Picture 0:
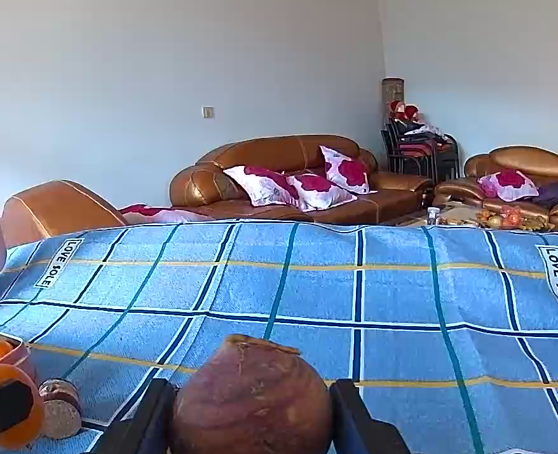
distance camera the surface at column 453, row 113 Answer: approximately 151.8 inches
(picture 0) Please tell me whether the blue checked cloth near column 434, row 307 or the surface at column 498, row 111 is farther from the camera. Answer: the surface at column 498, row 111
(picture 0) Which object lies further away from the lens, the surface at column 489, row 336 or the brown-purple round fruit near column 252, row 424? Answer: the surface at column 489, row 336
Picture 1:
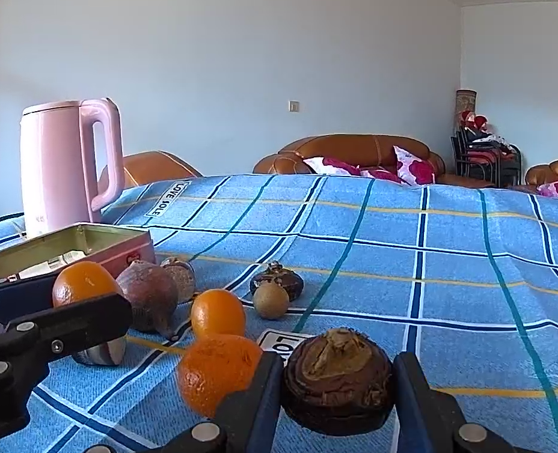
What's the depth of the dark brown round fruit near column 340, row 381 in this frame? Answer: approximately 3.8 inches
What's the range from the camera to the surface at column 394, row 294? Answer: approximately 11.1 inches
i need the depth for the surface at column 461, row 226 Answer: approximately 15.8 inches
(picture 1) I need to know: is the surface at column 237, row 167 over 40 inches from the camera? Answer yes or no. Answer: yes
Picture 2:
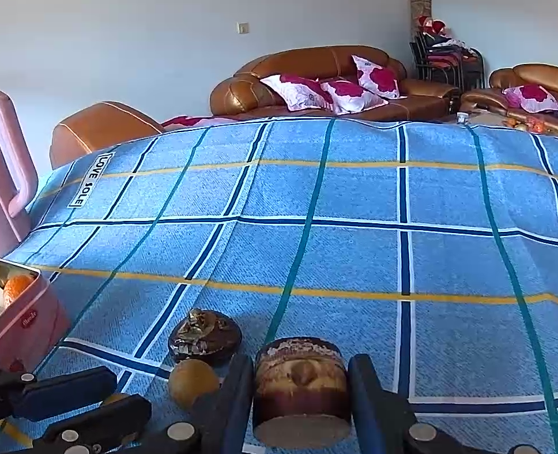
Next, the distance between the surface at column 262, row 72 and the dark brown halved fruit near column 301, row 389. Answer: approximately 103.8 inches
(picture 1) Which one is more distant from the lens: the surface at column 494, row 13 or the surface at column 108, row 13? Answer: the surface at column 494, row 13
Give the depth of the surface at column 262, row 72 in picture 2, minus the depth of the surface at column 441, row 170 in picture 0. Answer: -49.3 inches
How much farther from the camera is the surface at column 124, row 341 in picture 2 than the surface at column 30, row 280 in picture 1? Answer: 2.3 inches
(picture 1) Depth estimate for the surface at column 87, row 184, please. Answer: approximately 20.2 inches
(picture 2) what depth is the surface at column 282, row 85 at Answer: approximately 88.0 inches
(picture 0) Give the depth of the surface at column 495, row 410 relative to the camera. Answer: approximately 8.2 inches
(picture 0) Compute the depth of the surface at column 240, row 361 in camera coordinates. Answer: approximately 3.8 inches
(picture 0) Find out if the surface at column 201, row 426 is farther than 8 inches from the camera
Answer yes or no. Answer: no
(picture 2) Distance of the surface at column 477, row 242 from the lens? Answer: approximately 9.5 inches
